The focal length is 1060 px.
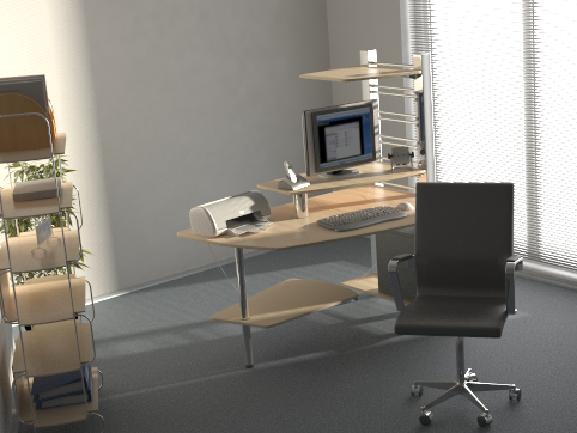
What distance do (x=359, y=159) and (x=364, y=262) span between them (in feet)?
4.80

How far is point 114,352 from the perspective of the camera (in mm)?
6241

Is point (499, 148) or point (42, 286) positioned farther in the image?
point (499, 148)

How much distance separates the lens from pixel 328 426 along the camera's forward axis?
505 centimetres

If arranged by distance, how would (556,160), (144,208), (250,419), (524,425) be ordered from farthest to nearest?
(144,208) > (556,160) > (250,419) > (524,425)

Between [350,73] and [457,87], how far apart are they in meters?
1.29

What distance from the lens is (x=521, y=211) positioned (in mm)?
6905

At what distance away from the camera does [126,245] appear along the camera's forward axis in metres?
7.24

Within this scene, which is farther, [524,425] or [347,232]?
[347,232]

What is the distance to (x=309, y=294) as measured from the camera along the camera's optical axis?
6.06 m

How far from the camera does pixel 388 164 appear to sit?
253 inches

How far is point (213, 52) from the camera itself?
7.42 meters

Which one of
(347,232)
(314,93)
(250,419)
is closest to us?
(250,419)

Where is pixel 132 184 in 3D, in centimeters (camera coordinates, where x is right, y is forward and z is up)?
(-103, 720, 21)

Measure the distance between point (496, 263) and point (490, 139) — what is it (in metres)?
2.09

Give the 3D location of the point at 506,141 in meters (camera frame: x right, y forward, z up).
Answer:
(1.43, 6.87, 0.49)

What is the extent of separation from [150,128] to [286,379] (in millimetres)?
2325

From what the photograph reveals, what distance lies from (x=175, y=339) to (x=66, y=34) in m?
2.02

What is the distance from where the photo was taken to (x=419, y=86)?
6.11m

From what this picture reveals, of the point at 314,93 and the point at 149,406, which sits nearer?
the point at 149,406

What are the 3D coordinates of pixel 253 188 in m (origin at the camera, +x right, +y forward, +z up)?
(-0.25, 7.80, 0.20)

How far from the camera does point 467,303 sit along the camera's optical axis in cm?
505

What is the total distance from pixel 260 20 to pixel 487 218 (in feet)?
10.2
